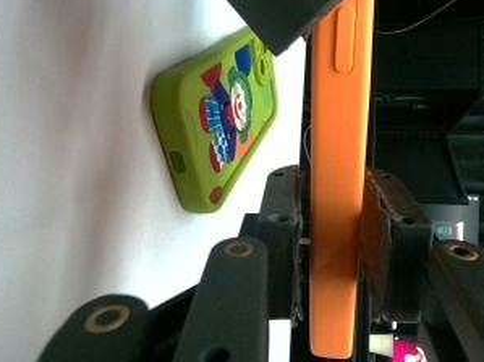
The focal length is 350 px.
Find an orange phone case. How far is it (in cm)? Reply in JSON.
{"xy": [343, 33], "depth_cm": 6.9}
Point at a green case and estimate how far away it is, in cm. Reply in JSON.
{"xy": [214, 97], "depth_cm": 18.7}
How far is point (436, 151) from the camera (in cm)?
178.8
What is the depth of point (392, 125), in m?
1.902
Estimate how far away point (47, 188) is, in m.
0.105
